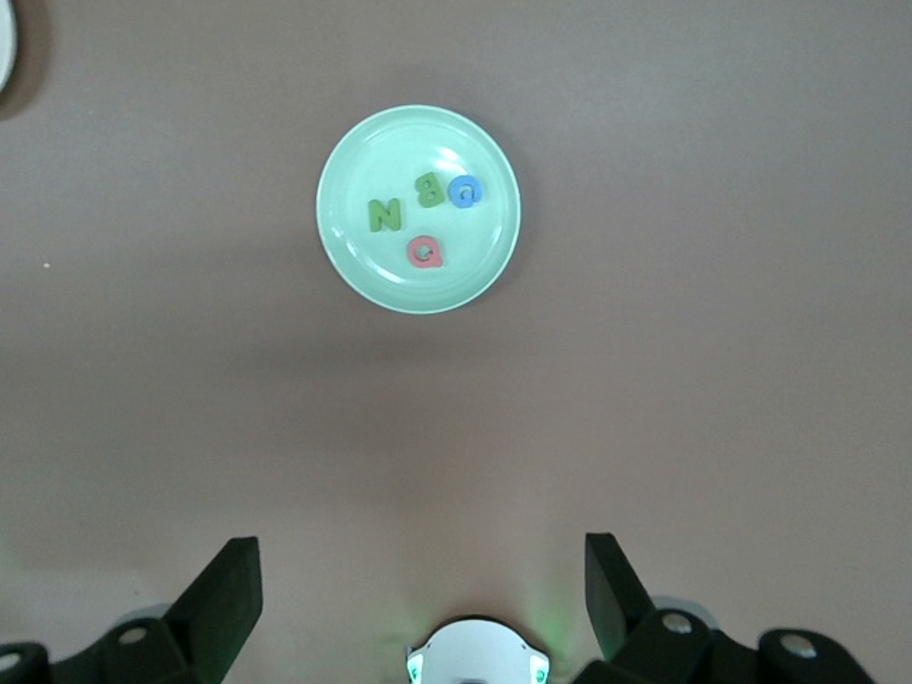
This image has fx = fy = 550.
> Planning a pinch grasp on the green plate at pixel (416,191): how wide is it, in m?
0.197 metres
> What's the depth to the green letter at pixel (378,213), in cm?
55.4 centimetres
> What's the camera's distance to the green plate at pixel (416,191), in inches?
21.6 inches
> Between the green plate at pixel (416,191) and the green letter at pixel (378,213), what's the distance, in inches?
1.7 inches
